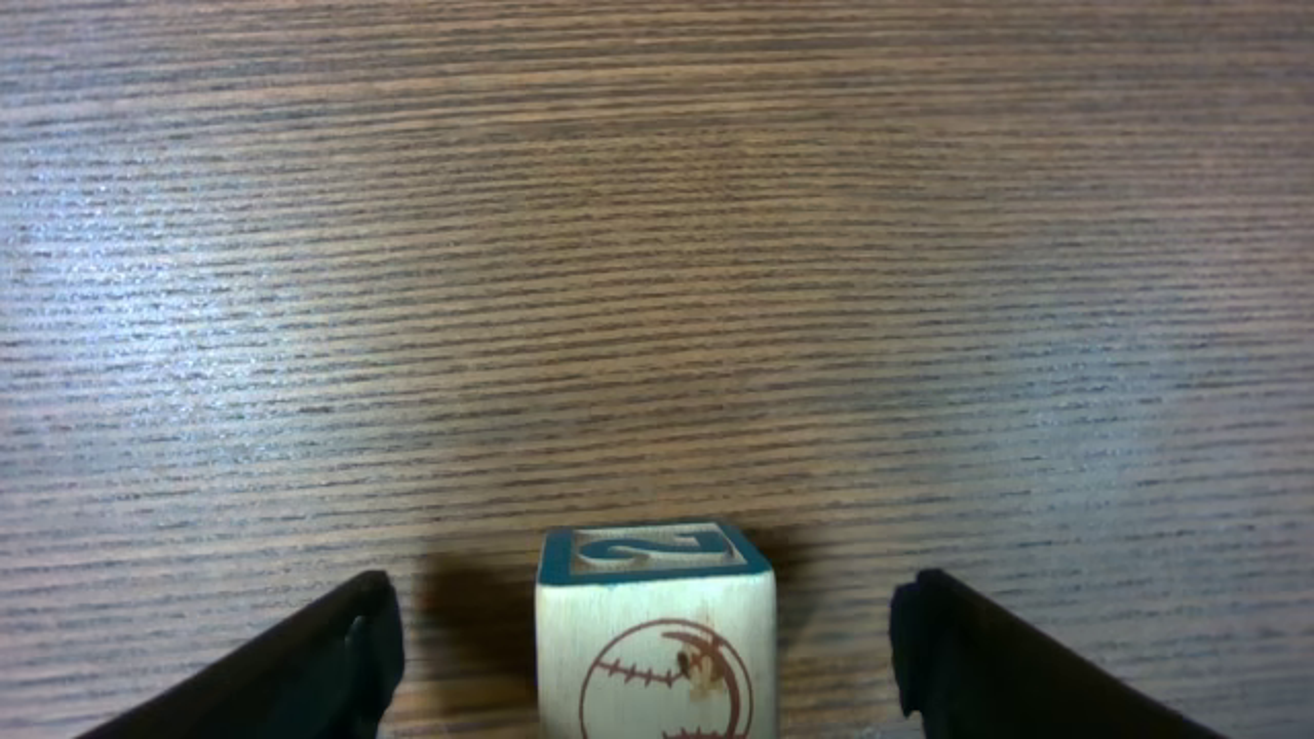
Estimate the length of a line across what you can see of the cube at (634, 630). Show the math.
Actual size ≈ 2.9 cm
Edges: (534, 630), (775, 630)
Apparent size = 775 - 534 = 241 px
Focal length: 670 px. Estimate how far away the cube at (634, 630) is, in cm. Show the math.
Distance from the camera = focal length · actual size / apparent size = 670 · 2.9 / 241 = 8.1 cm
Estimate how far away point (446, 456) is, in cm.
10.6
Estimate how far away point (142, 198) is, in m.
0.102
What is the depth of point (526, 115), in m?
0.108
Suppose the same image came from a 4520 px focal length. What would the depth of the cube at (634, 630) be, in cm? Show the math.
Distance from the camera = focal length · actual size / apparent size = 4520 · 2.9 / 241 = 54.4 cm
